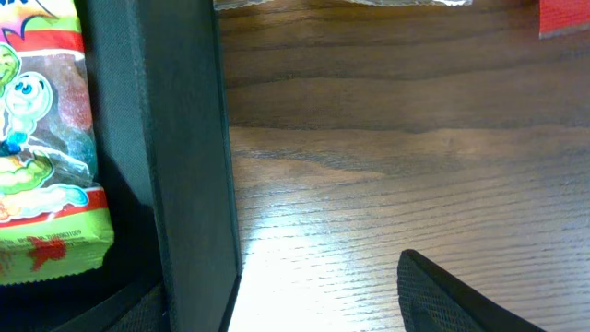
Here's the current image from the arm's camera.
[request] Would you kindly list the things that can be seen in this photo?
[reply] There is a colourful packet with cartoon faces in a black container, a wooden surface, part of a pale shiny item, the corner of something red, and dark gripper fingers.
[request] Check if the candy bag seen at (41, 138) is closer to camera than pixel (187, 189). True or false?
[reply] False.
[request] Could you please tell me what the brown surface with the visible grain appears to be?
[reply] It appears to be a wooden tabletop.
[request] Pixel (523, 90) vs pixel (195, 127), which is nearer the lens? Answer in a sentence.
[reply] For pixel (523, 90) versus pixel (195, 127), closer to the camera is pixel (195, 127).
[request] Find the distance between pixel (391, 245) and the camera. (Unit: cm) Answer in a sentence.
[reply] From where the picture was taken, pixel (391, 245) is about 15.5 cm away.
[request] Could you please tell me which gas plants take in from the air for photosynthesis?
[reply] Carbon dioxide
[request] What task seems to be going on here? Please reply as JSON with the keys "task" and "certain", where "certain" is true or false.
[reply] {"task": "moving packets into or out of a black container", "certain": false}
